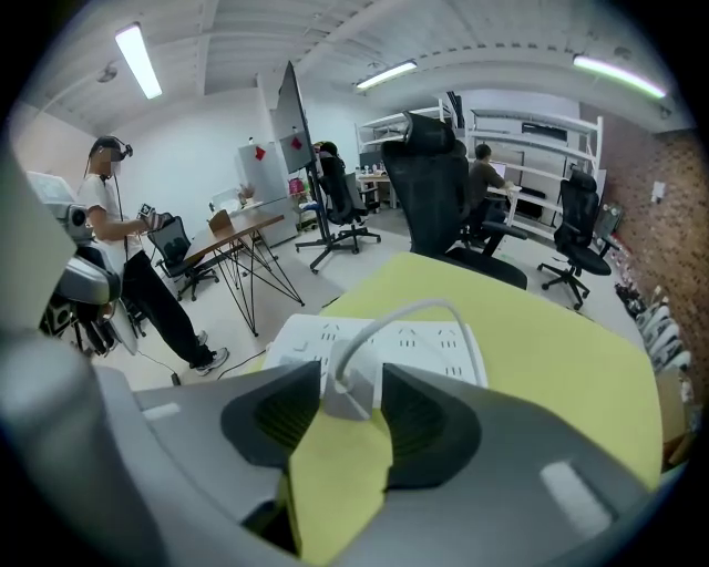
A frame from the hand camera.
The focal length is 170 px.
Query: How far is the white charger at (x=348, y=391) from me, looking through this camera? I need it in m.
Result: 0.124
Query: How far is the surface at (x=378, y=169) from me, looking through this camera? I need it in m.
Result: 2.513
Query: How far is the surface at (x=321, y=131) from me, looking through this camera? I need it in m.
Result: 2.524
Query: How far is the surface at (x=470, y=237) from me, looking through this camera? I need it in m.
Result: 1.605
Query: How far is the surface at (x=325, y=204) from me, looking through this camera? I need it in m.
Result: 1.747
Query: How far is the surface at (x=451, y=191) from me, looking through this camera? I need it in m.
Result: 0.690
